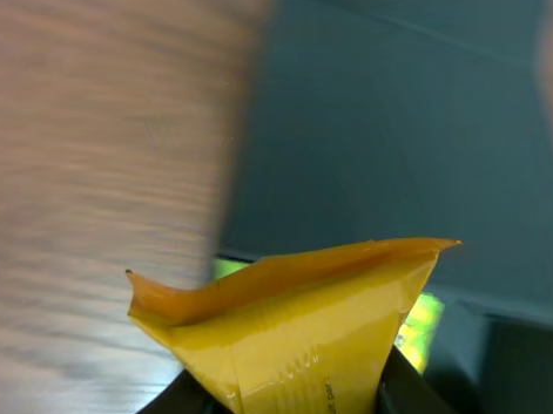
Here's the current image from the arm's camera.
What is the Euclidean distance between the surface at 15,81 and the surface at 462,94? No need to be exact. Answer: 0.27 meters
Camera distance of the surface at 385,144? No need to be exact. Answer: 0.20 meters
In this picture, how far from the camera is the surface at 376,205? No need to be exact. Answer: 0.18 meters
Please compute the straight-line distance between the surface at 385,144 and the surface at 222,168. No need to be exact. Answer: 0.10 meters
